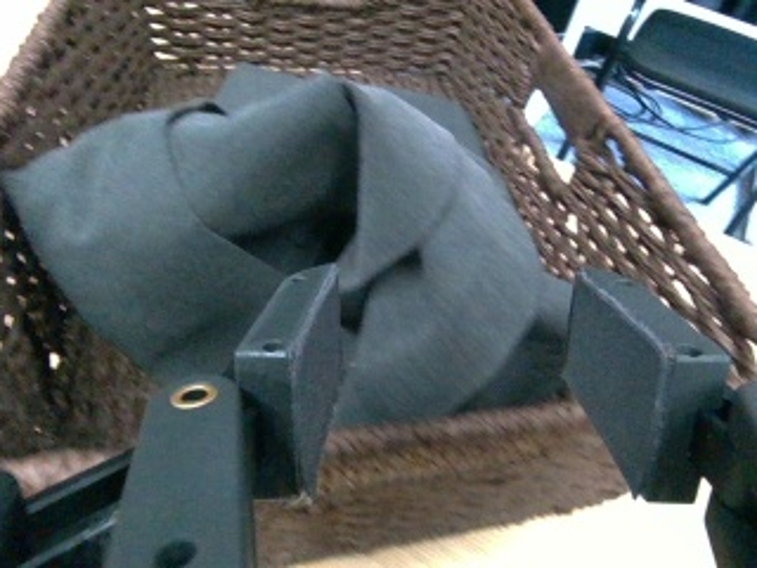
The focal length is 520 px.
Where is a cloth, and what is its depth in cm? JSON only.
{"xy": [199, 197], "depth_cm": 17.3}
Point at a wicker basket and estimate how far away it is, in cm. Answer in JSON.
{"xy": [22, 394], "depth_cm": 18.6}
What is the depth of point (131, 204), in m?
0.17
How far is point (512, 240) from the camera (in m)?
0.19
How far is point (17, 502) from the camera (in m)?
0.06
